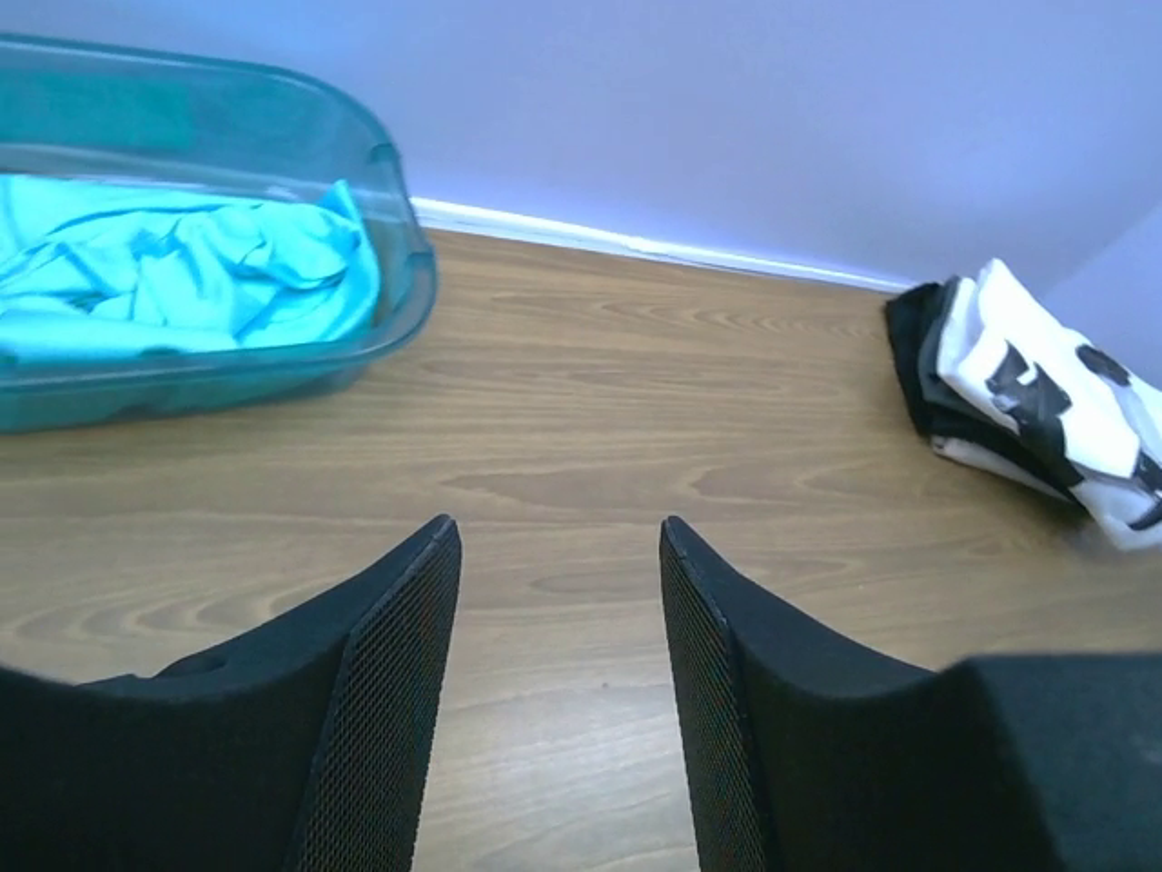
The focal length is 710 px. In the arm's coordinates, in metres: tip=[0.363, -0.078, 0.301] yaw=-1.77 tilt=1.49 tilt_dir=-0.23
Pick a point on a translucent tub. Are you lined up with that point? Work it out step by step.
Translucent tub: at (184, 389)
Spot straight below the gripper: (377, 774)
Gap right in the picture ≈ -0.141 m
Gap up in the picture ≈ 0.179 m
Picture right, in the arm's axes = (cos(yaw), sin(yaw)) = (cos(-1.77), sin(-1.77)) = (-0.198, -0.980)
Picture up, in the arm's axes = (-sin(yaw), cos(yaw)) = (0.980, -0.198)
Move = gap right × picture right + gap up × picture up = -0.141 × (-0.198, -0.980) + 0.179 × (0.980, -0.198) = (0.203, 0.103) m
New position = tip + move = (0.363, -0.078) + (0.203, 0.103) = (0.566, 0.025) m
Length of the move = √(0.203² + 0.103²) = 0.228 m
Lined up (within 0.02 m)? 0.228 ≥ 0.02, so no
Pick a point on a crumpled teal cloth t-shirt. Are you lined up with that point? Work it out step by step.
Crumpled teal cloth t-shirt: at (184, 273)
Spot straight below the gripper: (377, 774)
Gap right in the picture ≈ -0.165 m
Gap up in the picture ≈ 0.260 m
Picture right, in the arm's axes = (cos(yaw), sin(yaw)) = (cos(-1.77), sin(-1.77)) = (-0.198, -0.980)
Picture up, in the arm's axes = (-sin(yaw), cos(yaw)) = (0.980, -0.198)
Move = gap right × picture right + gap up × picture up = -0.165 × (-0.198, -0.980) + 0.260 × (0.980, -0.198) = (0.287, 0.110) m
New position = tip + move = (0.363, -0.078) + (0.287, 0.110) = (0.650, 0.032) m
Length of the move = √(0.287² + 0.110²) = 0.307 m
Lined up (within 0.02 m)? 0.307 ≥ 0.02, so no
